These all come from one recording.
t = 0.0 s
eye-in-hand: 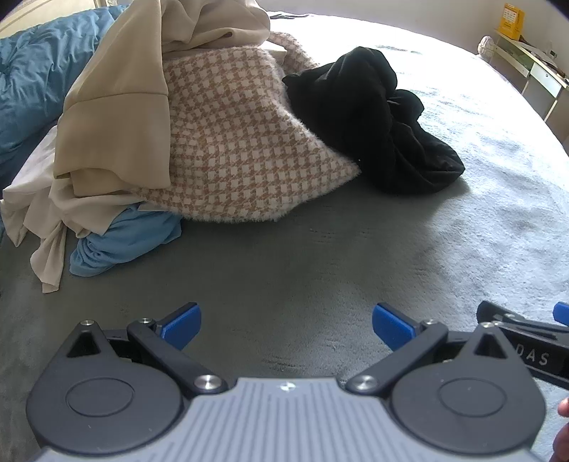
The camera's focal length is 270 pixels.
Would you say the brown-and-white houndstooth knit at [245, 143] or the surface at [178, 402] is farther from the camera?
brown-and-white houndstooth knit at [245, 143]
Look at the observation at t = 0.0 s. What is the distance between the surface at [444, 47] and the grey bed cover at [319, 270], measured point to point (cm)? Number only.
114.8
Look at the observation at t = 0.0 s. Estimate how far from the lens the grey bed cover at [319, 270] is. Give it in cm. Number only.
28.4
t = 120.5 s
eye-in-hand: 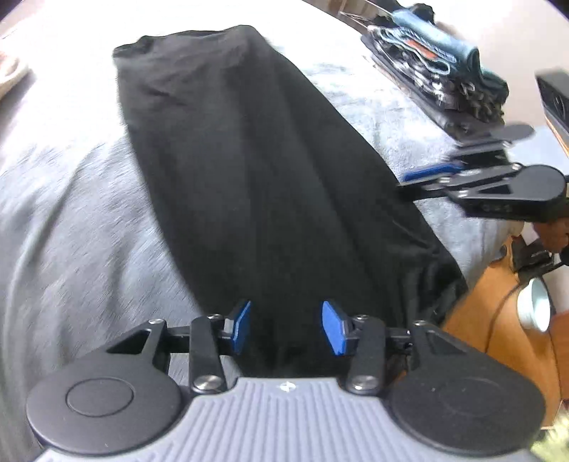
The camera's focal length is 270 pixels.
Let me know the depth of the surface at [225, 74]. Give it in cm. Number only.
26.7
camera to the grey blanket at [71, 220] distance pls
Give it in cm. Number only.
16.8
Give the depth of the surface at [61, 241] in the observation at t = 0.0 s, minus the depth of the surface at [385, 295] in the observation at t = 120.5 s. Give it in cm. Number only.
6.8
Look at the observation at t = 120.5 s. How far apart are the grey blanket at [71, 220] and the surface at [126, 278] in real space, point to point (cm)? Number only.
8.1
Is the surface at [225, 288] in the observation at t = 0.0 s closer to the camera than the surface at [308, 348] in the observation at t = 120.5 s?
No
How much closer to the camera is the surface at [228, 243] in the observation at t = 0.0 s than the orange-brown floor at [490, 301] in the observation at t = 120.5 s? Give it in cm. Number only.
66.9
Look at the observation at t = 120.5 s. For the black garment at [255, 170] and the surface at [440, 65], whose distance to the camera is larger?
surface at [440, 65]
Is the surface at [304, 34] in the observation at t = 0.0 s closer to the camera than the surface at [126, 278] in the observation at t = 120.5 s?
No
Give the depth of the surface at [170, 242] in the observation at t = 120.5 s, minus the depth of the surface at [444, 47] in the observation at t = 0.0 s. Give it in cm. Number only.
-54.1
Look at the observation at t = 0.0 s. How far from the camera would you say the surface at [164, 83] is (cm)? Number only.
18.8
